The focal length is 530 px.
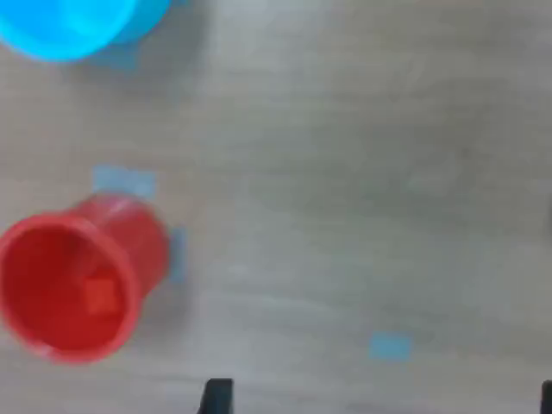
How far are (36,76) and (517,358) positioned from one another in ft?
1.234

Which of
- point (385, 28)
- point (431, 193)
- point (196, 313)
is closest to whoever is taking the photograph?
point (385, 28)

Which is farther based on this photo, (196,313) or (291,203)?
(196,313)

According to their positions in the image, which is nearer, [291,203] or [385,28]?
[385,28]

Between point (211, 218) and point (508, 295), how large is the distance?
0.205 metres

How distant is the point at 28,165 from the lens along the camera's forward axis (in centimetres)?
37.6

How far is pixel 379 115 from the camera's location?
32.8 centimetres

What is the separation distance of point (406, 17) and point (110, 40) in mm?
167

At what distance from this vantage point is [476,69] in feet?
1.024

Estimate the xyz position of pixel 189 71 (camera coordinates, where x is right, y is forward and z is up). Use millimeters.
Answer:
(-55, 338, 88)

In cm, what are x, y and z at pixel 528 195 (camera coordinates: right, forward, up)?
(15.7, 32.9, 0.8)

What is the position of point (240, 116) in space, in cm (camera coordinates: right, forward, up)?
(-2.3, 34.2, 6.0)

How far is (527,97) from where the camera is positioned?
31.3cm

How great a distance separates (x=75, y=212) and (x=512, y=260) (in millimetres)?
276

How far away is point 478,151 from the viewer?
12.83 inches

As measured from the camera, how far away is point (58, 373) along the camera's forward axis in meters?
0.428

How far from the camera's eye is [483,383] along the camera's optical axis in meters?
0.373

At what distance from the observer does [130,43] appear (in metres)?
0.339

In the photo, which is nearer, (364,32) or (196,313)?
(364,32)

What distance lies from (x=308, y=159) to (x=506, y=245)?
0.139 m

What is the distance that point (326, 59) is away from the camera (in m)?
0.323

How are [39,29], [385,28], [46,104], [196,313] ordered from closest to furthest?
1. [39,29]
2. [385,28]
3. [46,104]
4. [196,313]

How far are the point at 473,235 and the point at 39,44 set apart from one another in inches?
10.92
